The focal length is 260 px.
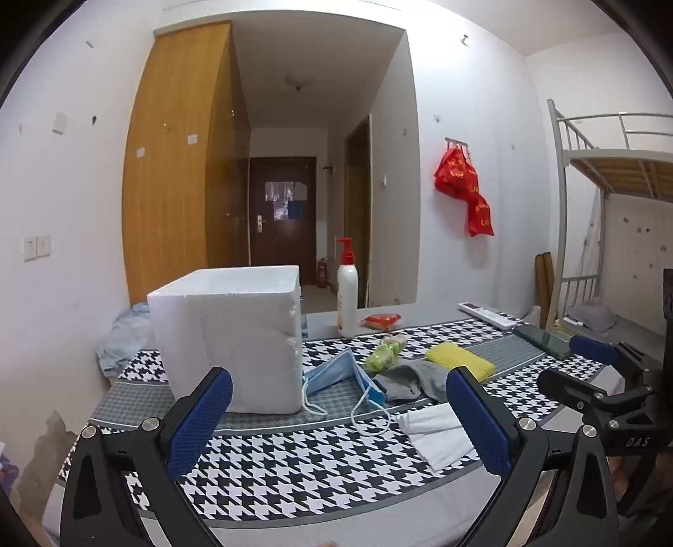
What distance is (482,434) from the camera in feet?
0.230

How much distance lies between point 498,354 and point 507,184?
1822mm

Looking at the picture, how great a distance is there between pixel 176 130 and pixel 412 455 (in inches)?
68.86

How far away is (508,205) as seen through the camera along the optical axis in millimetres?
1637

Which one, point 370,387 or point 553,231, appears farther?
point 553,231

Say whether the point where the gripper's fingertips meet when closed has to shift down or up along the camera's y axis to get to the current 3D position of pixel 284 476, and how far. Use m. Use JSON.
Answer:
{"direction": "down", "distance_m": 0.146}

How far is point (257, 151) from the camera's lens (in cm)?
340.3

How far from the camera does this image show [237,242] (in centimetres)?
262.4

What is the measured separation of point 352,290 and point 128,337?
1.170 meters

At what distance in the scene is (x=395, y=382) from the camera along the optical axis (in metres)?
0.360

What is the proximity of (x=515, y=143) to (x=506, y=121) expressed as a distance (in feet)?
0.681

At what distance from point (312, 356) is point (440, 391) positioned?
9.05 inches

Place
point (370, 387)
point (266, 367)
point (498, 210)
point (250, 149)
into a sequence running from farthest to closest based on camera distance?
1. point (250, 149)
2. point (498, 210)
3. point (370, 387)
4. point (266, 367)

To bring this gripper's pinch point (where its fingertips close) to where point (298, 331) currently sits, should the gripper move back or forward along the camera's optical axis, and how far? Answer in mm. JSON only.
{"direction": "forward", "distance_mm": 157}

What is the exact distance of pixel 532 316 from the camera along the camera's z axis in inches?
70.87

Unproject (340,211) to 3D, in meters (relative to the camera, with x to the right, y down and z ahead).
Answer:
(0.017, -1.021, 3.144)

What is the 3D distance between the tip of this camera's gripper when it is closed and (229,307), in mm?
168

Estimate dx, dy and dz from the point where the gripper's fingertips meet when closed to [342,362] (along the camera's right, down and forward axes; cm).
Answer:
(0.5, 6.8, 24.0)

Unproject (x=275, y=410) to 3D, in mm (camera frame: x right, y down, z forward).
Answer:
(-79, 147, 292)

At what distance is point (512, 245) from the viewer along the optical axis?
1.734 m

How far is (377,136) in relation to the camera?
1.922 metres

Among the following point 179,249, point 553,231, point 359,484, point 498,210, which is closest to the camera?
point 359,484

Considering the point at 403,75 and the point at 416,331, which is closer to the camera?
the point at 416,331

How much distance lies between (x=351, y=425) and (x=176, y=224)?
4.746 ft

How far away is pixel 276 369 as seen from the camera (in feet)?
0.913

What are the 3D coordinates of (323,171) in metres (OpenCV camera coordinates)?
(-0.240, -1.881, 3.719)

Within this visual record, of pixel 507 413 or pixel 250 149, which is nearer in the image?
pixel 507 413
